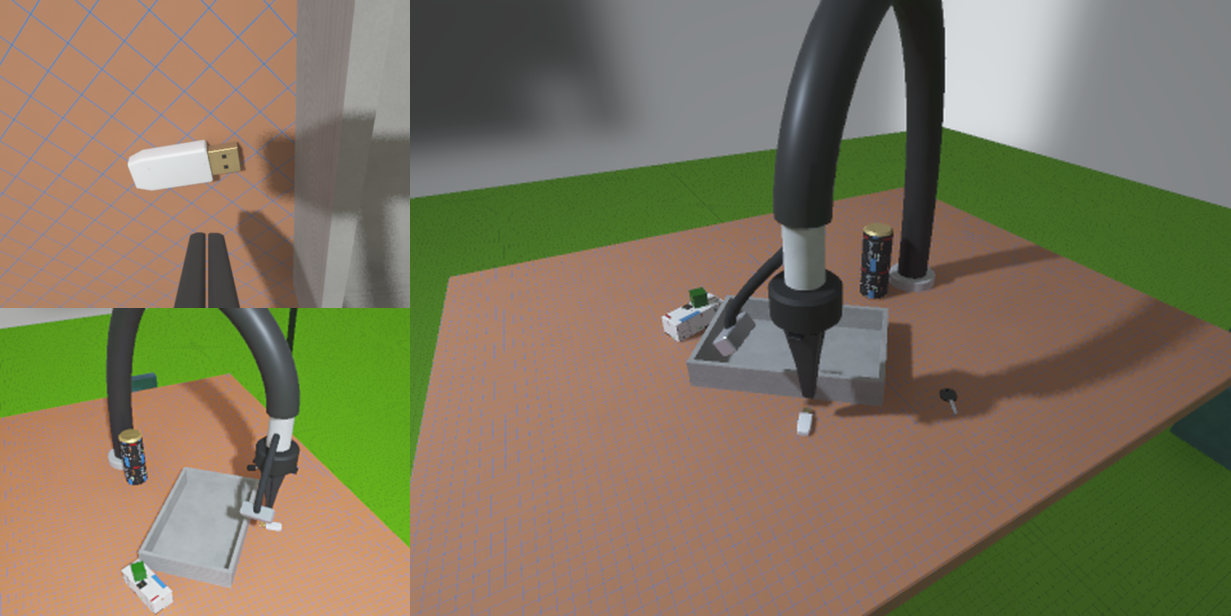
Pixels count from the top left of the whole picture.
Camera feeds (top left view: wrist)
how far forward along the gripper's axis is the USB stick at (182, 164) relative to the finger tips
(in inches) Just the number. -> 1.3
